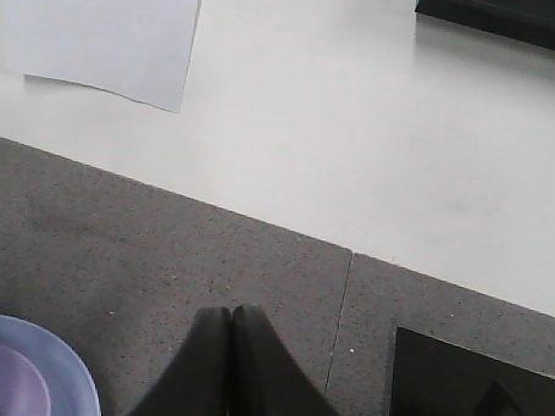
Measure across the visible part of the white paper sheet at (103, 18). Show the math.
Actual span ≈ 21.3 cm
Endpoints: (4, 18), (195, 18)
Span in the image = 195 − 4 = 191 px
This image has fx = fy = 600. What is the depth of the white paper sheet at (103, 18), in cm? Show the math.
Distance from the camera = focal length × actual span ÷ span in the image = 600 × 21.3 ÷ 191 = 66.9 cm
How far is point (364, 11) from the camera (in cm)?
58.0
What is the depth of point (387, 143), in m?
0.649
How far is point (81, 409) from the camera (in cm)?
48.7
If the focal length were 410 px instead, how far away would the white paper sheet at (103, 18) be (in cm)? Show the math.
Distance from the camera = focal length × actual span ÷ span in the image = 410 × 21.3 ÷ 191 = 45.7 cm
